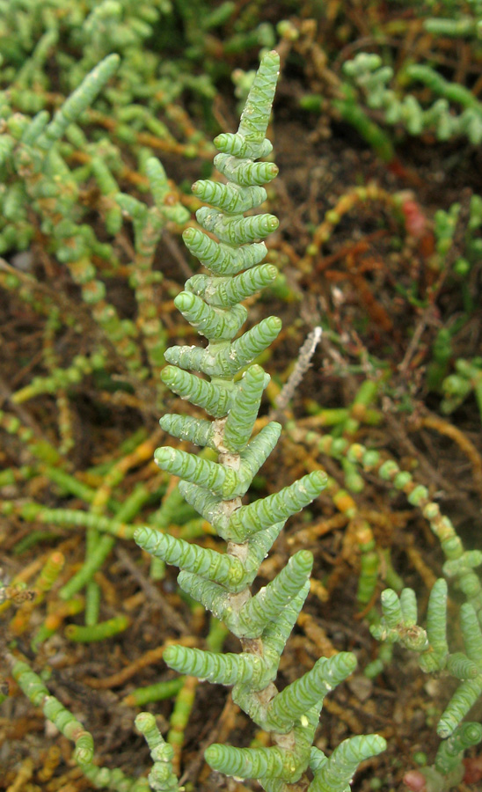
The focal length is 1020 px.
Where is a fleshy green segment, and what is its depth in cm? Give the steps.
Position in the image: (193, 558)
Opposite edges: (134, 533), (244, 579)
Apparent size = sqrt((244 - 134)^2 + (579 - 533)^2) = 119 px
Actual size ≈ 1.5 cm
Distance from the camera = focal length * actual size / apparent size = 1020 * 1.5 / 119 = 12.9 cm
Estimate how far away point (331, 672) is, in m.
0.128
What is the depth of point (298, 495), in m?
0.126
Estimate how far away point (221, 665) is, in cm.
12.9
